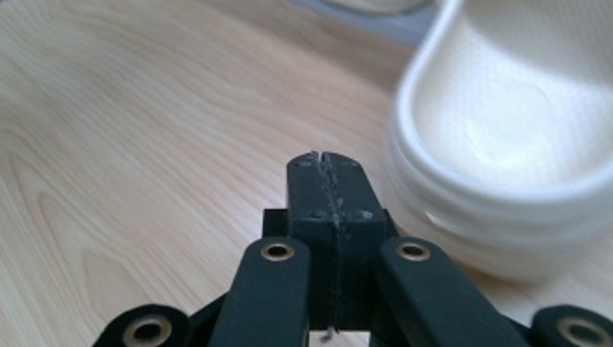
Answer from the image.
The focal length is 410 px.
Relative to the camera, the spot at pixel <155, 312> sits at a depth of 6 centimeters.
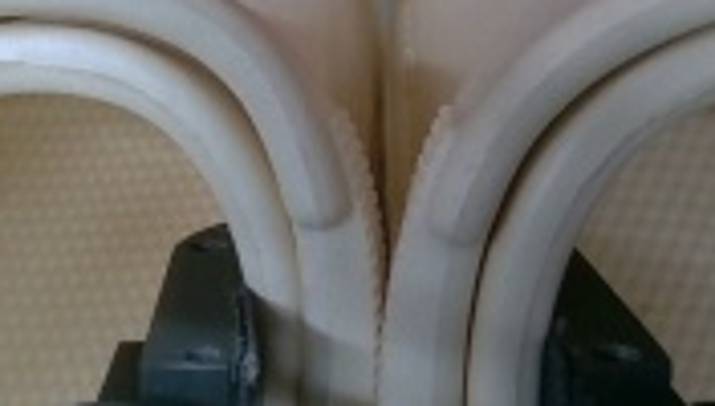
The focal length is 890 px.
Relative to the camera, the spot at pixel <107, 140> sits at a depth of 17 centimeters.
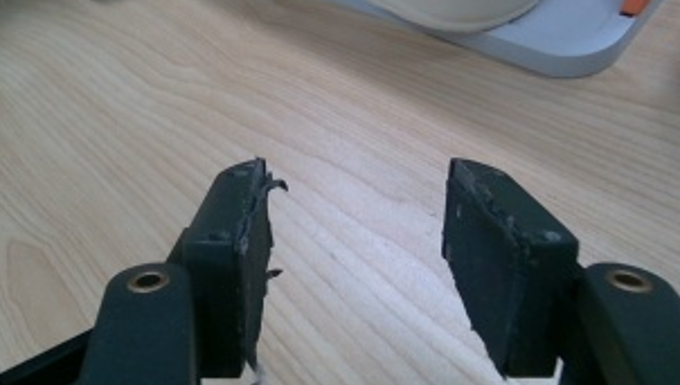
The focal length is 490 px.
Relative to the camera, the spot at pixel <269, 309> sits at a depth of 18 centimeters.
